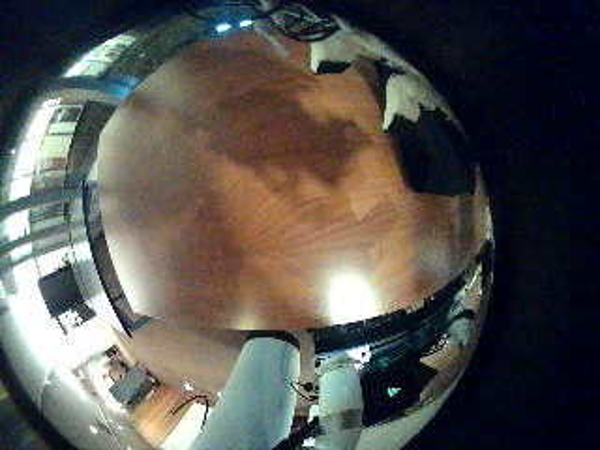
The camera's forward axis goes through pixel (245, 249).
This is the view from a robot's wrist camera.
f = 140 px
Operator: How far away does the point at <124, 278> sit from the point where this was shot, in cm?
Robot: 29.0 centimetres
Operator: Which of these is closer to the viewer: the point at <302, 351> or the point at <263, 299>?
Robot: the point at <263, 299>
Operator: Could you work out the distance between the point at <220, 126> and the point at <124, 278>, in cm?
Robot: 39.2 centimetres
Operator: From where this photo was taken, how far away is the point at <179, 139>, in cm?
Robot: 15.6 centimetres
